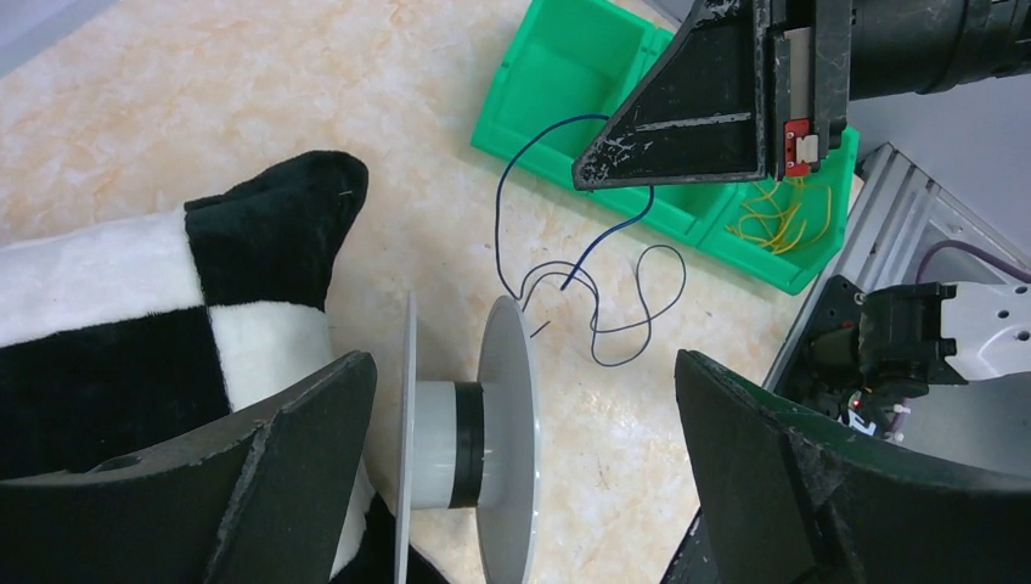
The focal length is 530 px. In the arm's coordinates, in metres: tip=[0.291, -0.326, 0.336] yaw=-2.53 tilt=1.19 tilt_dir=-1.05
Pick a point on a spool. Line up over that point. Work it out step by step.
Spool: at (471, 420)
Where the gripper would land: (458, 414)
Offset right in the image: about 0.008 m
Offset up in the image: about -0.003 m
Image right, in the arm's axes = (cos(yaw), sin(yaw)) = (cos(-2.53), sin(-2.53)) = (-0.819, -0.574)
Image up, in the arm's axes = (-sin(yaw), cos(yaw)) = (0.574, -0.819)
Move = offset right * image right + offset up * image up = 0.008 * (-0.819, -0.574) + (-0.003) * (0.574, -0.819) = (-0.008, -0.002) m
Target = tip + move = (0.291, -0.326) + (-0.008, -0.002) = (0.283, -0.328) m
Length of the move = sqrt((-0.008)^2 + (-0.002)^2) = 0.008 m
Lined up before the move (within 0.02 m)? 0.008 < 0.02, so yes
